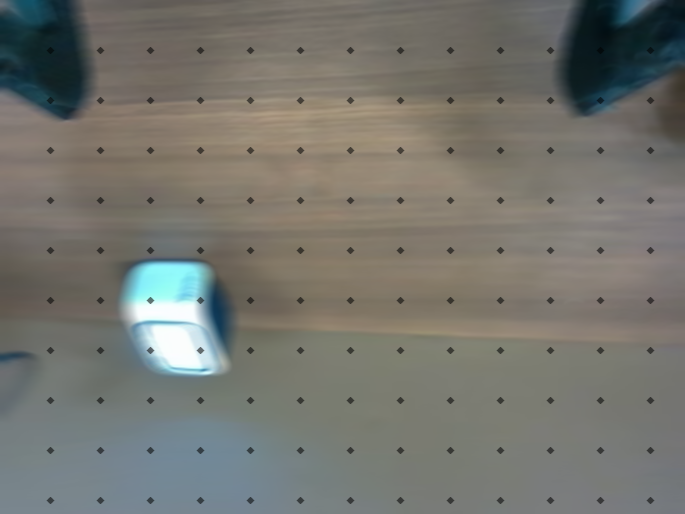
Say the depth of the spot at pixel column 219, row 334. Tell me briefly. Roughly 20.5in from the viewpoint.
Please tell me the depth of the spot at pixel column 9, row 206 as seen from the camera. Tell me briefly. Maybe 17.1in.
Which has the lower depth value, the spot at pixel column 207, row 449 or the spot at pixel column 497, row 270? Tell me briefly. The spot at pixel column 497, row 270 sits closer.
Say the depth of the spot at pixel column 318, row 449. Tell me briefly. I'd say 21.6in.
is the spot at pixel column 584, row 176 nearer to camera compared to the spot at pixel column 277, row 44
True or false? false
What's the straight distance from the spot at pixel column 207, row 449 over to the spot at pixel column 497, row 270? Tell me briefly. About 15.6in.
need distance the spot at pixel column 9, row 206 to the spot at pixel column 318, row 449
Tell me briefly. My estimate is 16.6in.
